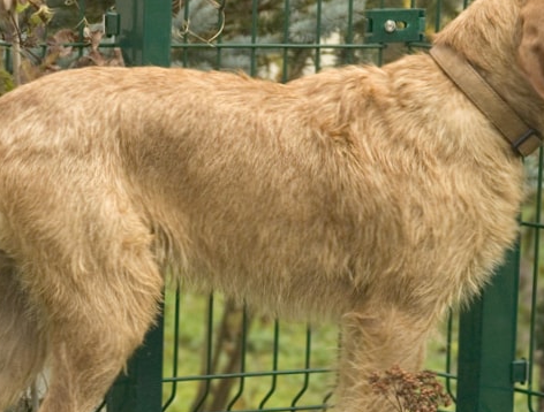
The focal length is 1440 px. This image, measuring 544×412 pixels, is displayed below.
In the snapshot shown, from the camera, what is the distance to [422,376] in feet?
14.8

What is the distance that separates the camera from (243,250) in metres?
4.94

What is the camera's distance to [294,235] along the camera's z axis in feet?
16.2

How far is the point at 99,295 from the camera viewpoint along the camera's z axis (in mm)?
4660

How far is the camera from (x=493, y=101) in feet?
16.3

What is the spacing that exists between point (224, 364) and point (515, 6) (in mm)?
6945

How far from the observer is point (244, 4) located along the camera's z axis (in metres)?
7.04

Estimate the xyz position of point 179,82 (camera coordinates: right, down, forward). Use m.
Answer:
(-0.32, -0.42, 4.92)

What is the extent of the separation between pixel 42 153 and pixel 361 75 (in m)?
1.19

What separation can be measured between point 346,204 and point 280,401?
22.4 feet

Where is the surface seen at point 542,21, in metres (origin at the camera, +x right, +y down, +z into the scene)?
(0.90, -0.62, 4.79)

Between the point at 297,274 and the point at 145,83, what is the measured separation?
840 millimetres

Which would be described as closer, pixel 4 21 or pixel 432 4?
pixel 4 21

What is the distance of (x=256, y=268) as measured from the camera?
498 centimetres

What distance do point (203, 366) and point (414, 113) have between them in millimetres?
4285

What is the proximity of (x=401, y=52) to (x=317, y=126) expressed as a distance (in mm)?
1250

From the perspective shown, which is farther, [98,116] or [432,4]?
[432,4]

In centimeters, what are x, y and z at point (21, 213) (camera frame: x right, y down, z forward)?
(-81, 2, 465)

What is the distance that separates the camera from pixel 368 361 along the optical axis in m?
4.98

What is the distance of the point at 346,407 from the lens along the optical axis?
5.13m
